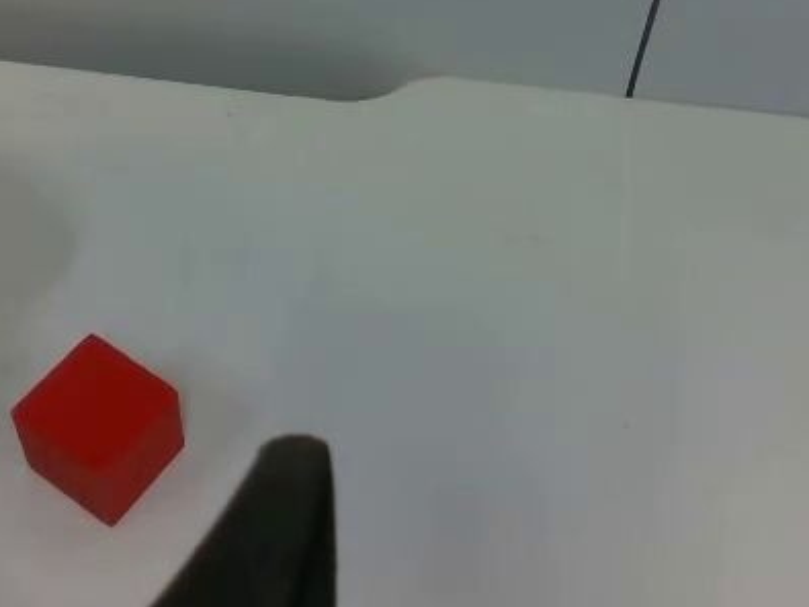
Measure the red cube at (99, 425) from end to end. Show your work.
Actual span ≈ 6.4 cm
Opposite edges: (46, 378), (156, 475)
Span in pixels = √((156 − 46)² + (475 − 378)²) = 147 px
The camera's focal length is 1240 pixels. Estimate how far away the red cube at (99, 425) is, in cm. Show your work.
Depth = focal length × actual span / span in pixels = 1240 × 6.4 / 147 = 54.0 cm
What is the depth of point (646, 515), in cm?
54.7
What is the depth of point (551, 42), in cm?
69.1
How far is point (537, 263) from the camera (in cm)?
63.7
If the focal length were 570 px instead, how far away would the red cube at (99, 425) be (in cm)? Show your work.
Depth = focal length × actual span / span in pixels = 570 × 6.4 / 147 = 24.8 cm
